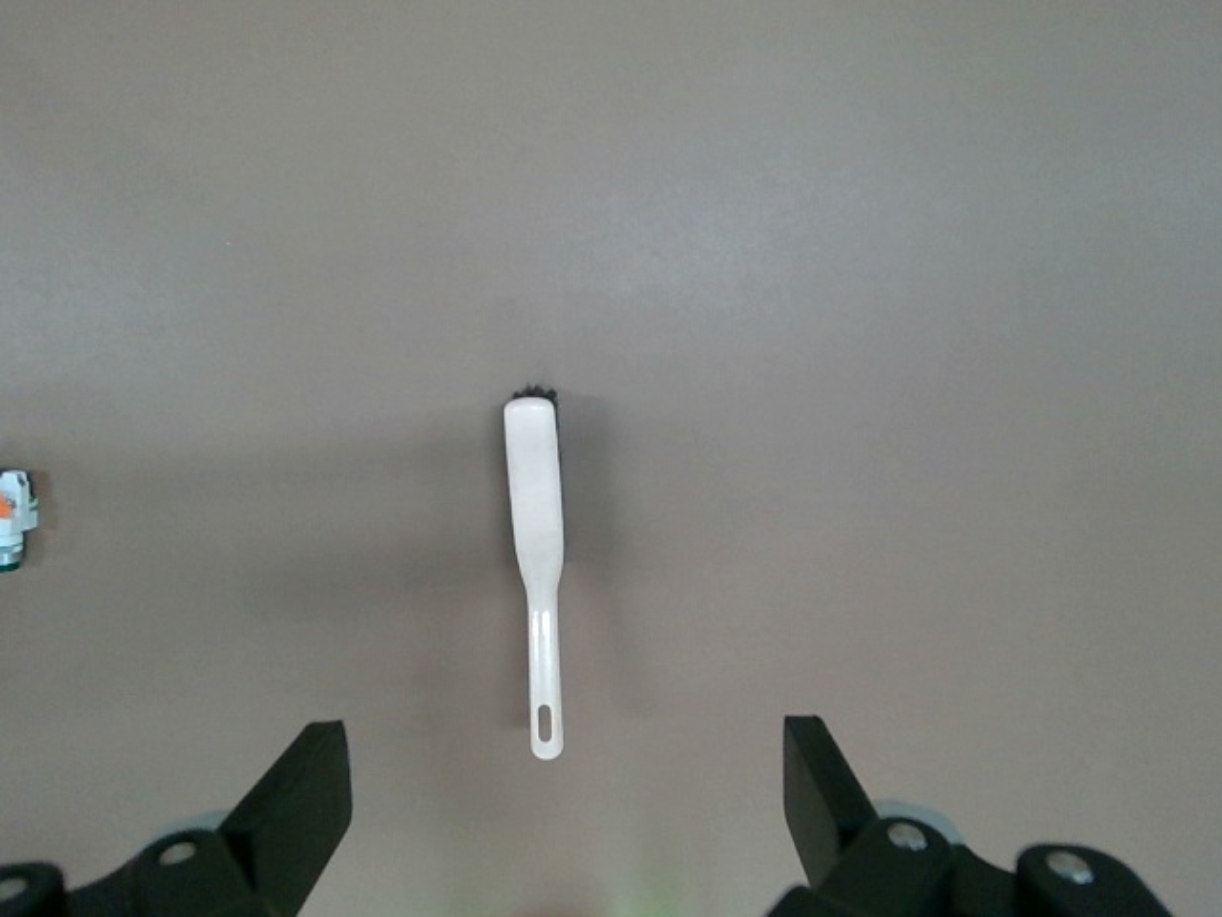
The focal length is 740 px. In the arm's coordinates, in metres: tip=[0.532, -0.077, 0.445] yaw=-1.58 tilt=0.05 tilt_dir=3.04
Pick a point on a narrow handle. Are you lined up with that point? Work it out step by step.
Narrow handle: pixel (545, 635)
Spot straight below the gripper: (599, 445)
Offset right in the image ≈ -0.047 m
Offset up in the image ≈ -0.149 m
Image right, in the arm's axes = (cos(yaw), sin(yaw)) = (cos(-1.58), sin(-1.58)) = (-0.009, -1.000)
Image up, in the arm's axes = (-sin(yaw), cos(yaw)) = (1.000, -0.009)
Move = offset right * image right + offset up * image up = -0.047 * (-0.009, -1.000) + (-0.149) * (1.000, -0.009) = (-0.149, 0.048) m
New position = tip + move = (0.532, -0.077) + (-0.149, 0.048) = (0.383, -0.029) m
Distance to move = sqrt((-0.149)^2 + 0.048^2) = 0.157 m
Lined up (within 0.02 m)? 0.157 >= 0.02, so no
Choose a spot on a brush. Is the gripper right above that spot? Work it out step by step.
Brush: pixel (531, 447)
Spot straight below the gripper: (599, 445)
Offset right in the image ≈ -0.050 m
Offset up in the image ≈ 0.006 m
Image right, in the arm's axes = (cos(yaw), sin(yaw)) = (cos(-1.58), sin(-1.58)) = (-0.009, -1.000)
Image up, in the arm's axes = (-sin(yaw), cos(yaw)) = (1.000, -0.009)
Move = offset right * image right + offset up * image up = -0.050 * (-0.009, -1.000) + 0.006 * (1.000, -0.009) = (0.006, 0.050) m
New position = tip + move = (0.532, -0.077) + (0.006, 0.050) = (0.538, -0.027) m
Distance to move = sqrt(0.006^2 + 0.050^2) = 0.050 m
Lined up (within 0.02 m)? 0.050 >= 0.02, so no
